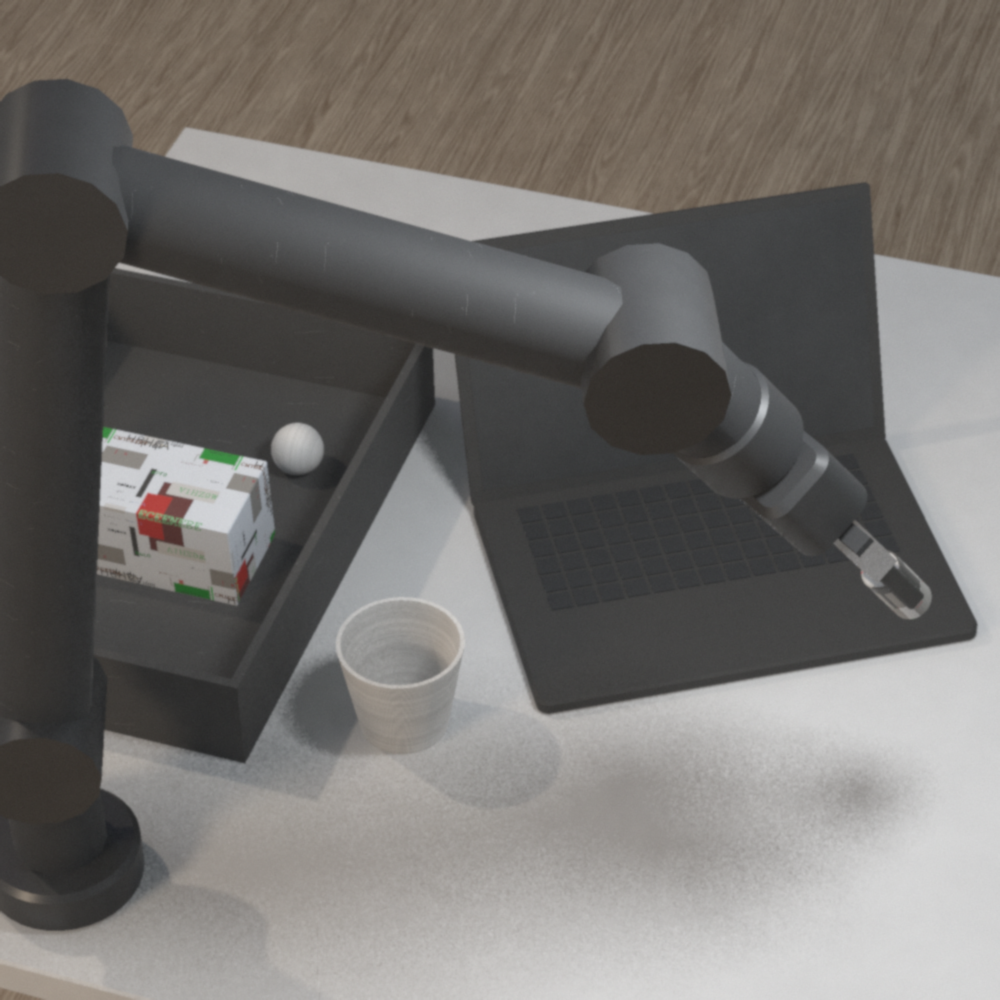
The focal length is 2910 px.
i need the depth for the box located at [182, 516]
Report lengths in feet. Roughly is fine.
7
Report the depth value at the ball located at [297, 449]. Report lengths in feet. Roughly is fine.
7
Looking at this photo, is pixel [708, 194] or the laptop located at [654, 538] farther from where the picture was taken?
pixel [708, 194]
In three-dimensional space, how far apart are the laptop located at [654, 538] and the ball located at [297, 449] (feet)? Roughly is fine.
1
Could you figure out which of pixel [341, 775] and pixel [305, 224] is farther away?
pixel [341, 775]
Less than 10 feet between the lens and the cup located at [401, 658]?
yes
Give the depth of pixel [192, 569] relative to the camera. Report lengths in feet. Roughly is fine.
7
